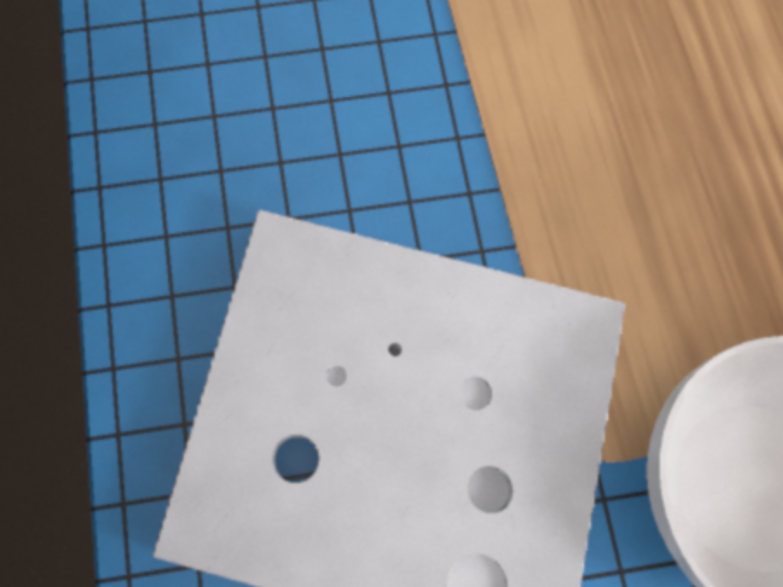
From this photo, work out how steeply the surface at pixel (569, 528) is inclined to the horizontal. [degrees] 0
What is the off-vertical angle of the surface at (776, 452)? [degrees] 90
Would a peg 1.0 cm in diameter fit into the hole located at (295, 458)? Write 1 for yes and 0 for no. 1
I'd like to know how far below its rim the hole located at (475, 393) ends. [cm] 0.4
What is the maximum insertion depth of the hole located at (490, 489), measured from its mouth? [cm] 0.8
